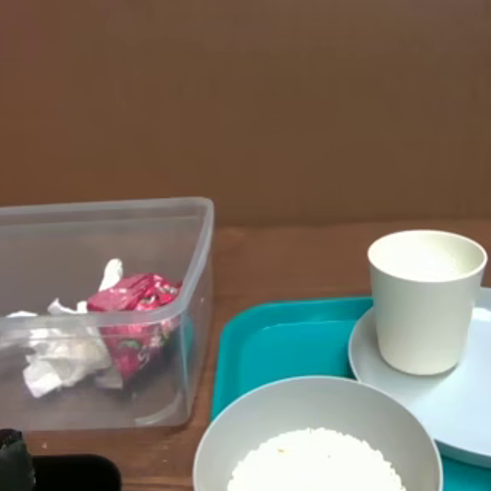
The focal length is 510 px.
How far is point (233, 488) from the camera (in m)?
0.27
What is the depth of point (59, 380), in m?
0.31
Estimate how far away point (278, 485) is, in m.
0.27
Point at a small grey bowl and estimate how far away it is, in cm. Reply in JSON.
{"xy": [316, 401], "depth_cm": 30.0}
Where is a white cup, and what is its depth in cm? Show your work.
Pixel: (426, 262)
Edges: (428, 231), (428, 374)
Apparent size = 374 − 231 = 143 px
Actual size ≈ 10.1 cm
Depth = focal length × actual size ÷ apparent size = 510 × 10.1 ÷ 143 = 36.0 cm
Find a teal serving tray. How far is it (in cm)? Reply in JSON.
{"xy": [285, 339], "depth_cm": 41.1}
